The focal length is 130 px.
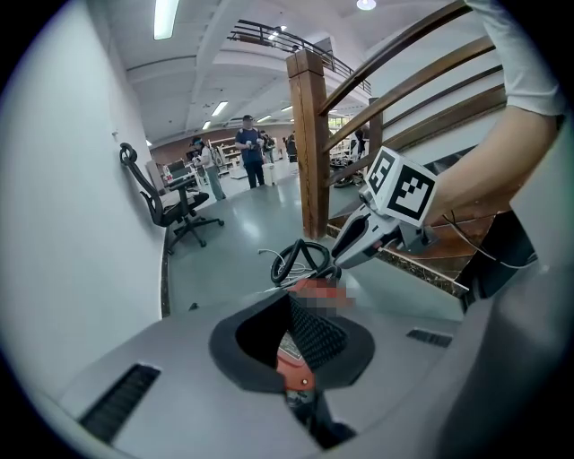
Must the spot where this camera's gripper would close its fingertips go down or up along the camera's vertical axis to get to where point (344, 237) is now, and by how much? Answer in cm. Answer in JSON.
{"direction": "up", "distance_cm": 3.4}

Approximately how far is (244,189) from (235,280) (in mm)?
2988

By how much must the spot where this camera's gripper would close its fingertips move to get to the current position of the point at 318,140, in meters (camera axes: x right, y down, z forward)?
(0.172, -0.549, 0.578)

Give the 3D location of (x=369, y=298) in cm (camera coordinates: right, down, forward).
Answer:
(46.0, 40.7, 64.4)

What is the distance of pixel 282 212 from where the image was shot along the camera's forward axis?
1.638 m

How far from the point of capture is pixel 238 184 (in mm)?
4101

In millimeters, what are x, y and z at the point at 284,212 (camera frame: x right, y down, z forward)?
(-31, -167, 1608)

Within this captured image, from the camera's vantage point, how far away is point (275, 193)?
7.358 feet

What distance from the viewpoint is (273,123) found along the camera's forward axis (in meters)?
4.991

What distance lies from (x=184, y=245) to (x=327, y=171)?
1.575m

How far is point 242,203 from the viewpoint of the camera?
204.0 centimetres

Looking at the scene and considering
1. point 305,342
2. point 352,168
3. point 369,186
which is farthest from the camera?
point 352,168

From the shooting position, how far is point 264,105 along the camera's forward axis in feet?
12.720

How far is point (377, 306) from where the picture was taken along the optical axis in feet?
1.959

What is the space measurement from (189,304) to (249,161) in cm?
262.8

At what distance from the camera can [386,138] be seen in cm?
137.0

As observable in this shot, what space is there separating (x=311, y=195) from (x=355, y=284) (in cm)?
63.8

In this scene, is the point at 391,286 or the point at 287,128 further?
the point at 287,128

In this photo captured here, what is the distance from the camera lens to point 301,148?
76.3cm

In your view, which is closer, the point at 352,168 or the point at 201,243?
the point at 352,168

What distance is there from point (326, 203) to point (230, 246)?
0.910 meters

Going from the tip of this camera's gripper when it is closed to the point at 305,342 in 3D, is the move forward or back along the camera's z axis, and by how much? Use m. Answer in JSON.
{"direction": "back", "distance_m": 0.031}

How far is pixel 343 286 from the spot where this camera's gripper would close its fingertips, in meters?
0.776

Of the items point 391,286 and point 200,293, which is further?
point 200,293

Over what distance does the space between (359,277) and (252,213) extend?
1384 millimetres

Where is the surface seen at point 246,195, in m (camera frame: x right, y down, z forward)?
(-0.735, -0.555, 2.335)

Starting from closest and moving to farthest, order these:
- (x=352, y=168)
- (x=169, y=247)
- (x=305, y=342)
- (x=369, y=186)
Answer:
(x=305, y=342) < (x=369, y=186) < (x=352, y=168) < (x=169, y=247)
